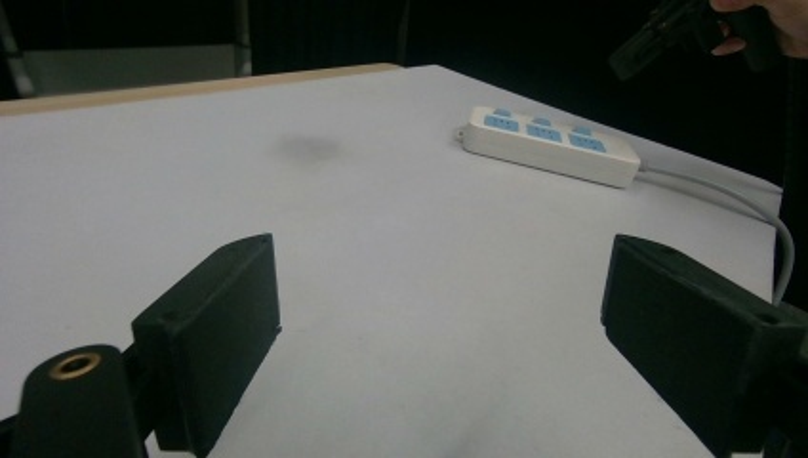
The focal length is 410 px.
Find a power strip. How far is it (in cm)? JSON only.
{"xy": [553, 144], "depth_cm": 38.2}
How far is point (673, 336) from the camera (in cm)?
7.6
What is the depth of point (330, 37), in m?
1.953
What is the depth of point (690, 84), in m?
0.839
